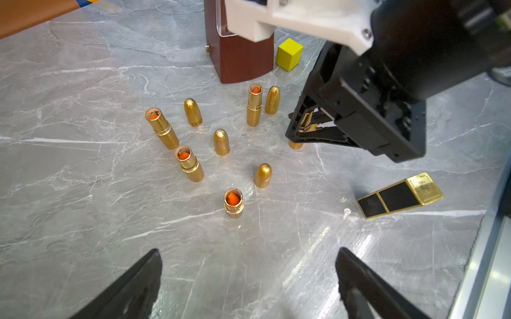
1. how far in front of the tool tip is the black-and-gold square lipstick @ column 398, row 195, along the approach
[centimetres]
6.8 centimetres
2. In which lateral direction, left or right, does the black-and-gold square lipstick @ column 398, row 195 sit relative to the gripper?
right
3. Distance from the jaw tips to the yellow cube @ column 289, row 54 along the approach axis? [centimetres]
25.5 centimetres
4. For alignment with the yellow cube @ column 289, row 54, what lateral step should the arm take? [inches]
2.4 inches to the right
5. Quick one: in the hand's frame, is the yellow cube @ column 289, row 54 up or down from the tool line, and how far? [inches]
3.7 inches up
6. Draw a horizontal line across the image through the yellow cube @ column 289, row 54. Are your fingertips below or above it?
below
